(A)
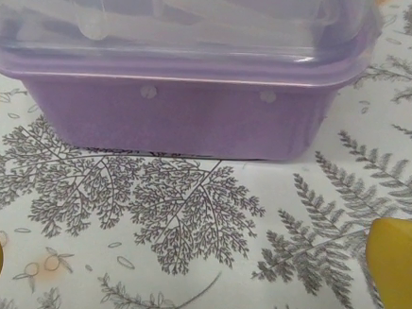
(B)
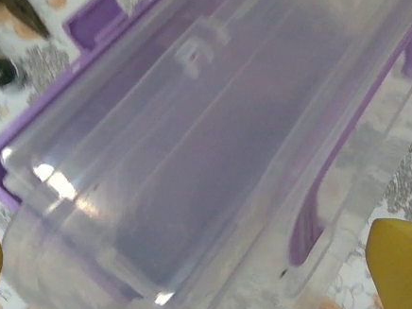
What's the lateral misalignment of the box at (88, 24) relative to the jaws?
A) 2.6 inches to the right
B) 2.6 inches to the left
B) 2.6 inches to the left
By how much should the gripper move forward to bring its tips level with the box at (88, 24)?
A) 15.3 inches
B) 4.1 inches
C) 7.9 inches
C) 7.9 inches
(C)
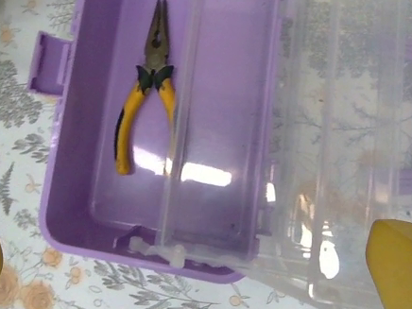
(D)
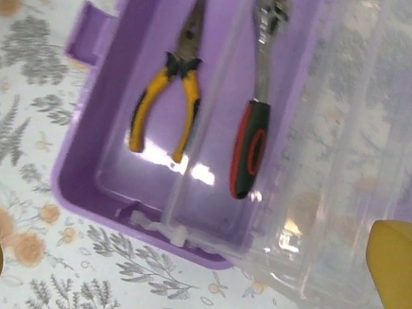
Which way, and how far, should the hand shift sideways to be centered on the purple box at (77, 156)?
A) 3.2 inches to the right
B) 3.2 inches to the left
B) 3.2 inches to the left
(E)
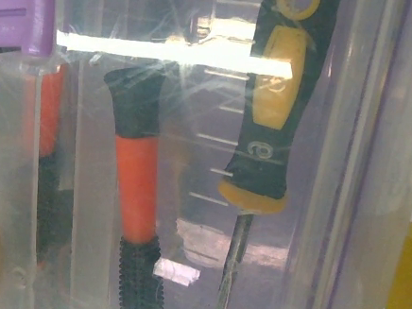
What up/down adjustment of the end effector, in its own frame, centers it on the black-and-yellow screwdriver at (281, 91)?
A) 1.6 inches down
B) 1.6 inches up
B) 1.6 inches up
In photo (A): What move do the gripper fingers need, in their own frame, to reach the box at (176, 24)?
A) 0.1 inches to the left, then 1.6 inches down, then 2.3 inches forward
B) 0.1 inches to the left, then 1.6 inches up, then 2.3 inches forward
B) 0.1 inches to the left, then 1.6 inches up, then 2.3 inches forward
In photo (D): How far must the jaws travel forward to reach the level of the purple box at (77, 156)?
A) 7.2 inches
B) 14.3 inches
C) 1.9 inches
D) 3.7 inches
A) 7.2 inches
